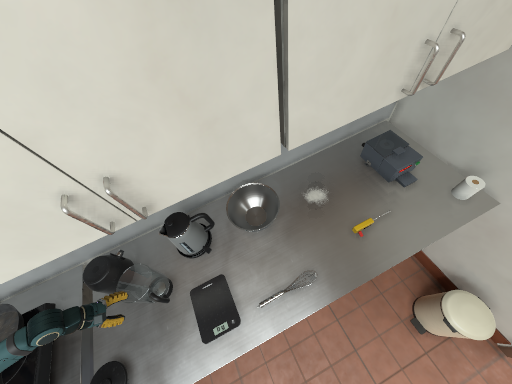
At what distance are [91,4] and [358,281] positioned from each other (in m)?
1.065

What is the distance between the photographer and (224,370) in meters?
1.481

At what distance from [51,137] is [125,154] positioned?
10.2cm

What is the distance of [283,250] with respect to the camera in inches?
38.55

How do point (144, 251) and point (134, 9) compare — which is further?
point (144, 251)

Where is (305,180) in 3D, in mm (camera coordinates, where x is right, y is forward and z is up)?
(280, 1169, 65)

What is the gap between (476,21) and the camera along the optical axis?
1.788ft

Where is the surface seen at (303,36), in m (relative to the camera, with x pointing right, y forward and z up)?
(0.086, 0.376, 0.283)

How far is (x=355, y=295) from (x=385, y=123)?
50.37 inches

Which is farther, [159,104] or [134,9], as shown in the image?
[159,104]

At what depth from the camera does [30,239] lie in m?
0.448

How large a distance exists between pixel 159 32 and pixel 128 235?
106.2 cm

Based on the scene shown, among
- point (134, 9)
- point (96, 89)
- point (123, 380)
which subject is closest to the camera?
point (134, 9)

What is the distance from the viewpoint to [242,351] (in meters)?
0.797

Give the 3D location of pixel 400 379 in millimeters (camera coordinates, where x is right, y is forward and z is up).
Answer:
(934, 1337, -1212)

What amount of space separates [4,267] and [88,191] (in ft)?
0.976

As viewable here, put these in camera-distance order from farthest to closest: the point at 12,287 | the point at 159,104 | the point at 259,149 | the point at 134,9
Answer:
the point at 12,287 → the point at 259,149 → the point at 159,104 → the point at 134,9

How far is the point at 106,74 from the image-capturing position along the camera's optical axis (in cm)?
29.5

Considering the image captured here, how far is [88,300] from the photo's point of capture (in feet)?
3.335

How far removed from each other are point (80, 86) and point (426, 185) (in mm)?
1357

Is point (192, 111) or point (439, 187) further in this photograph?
point (439, 187)

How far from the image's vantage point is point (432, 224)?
95.0 centimetres

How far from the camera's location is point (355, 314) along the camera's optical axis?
61.04 inches
